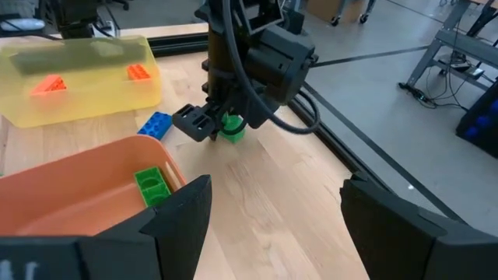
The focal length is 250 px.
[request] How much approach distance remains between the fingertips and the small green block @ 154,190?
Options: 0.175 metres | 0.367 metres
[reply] 0.175 metres
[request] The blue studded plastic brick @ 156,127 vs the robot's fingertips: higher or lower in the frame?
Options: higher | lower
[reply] higher
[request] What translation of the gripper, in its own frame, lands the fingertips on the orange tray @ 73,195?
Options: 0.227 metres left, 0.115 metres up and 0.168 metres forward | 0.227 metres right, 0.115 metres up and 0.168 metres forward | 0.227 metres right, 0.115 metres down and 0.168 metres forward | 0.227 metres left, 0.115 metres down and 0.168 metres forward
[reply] 0.227 metres left, 0.115 metres down and 0.168 metres forward
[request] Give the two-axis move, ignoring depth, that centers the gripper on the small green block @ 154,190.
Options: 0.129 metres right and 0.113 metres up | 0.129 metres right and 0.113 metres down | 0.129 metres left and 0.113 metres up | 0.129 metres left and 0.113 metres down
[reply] 0.129 metres left and 0.113 metres down
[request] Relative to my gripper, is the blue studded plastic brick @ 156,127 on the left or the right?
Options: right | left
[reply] left
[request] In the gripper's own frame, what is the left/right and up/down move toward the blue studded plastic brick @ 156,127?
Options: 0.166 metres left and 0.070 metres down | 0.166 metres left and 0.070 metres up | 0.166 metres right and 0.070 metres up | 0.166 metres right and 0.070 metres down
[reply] 0.166 metres left and 0.070 metres down
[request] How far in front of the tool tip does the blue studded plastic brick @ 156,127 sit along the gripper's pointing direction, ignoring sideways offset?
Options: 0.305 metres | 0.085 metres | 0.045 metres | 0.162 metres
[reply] 0.305 metres
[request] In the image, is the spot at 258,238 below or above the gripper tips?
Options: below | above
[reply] below
